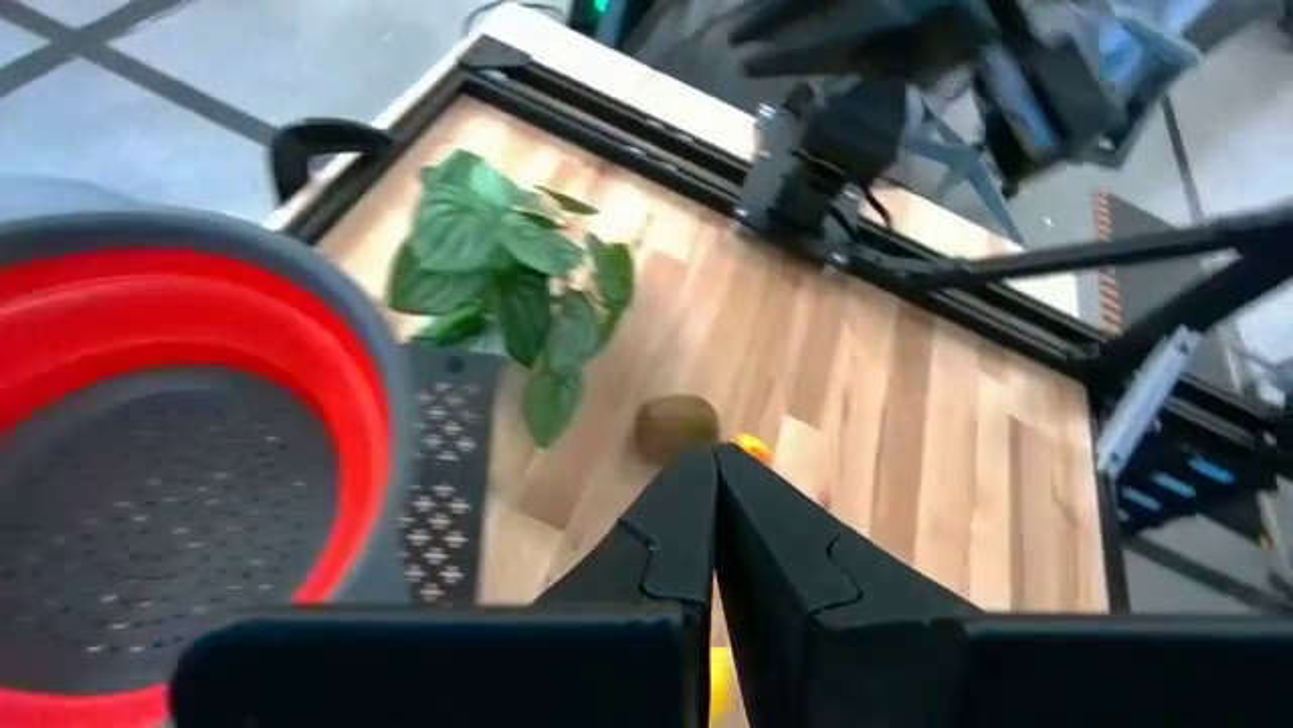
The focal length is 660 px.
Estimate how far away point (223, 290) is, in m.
0.27
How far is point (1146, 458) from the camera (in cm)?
74.7
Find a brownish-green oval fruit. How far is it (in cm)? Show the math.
Location: (675, 425)
Edge pixels: (637, 441), (711, 409)
Apparent size = sqrt((711 - 637)^2 + (441 - 409)^2) = 81 px
True size ≈ 6.1 cm
Distance from the camera = focal length * true size / apparent size = 660 * 6.1 / 81 = 49.7 cm
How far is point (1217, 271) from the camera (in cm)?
57.5
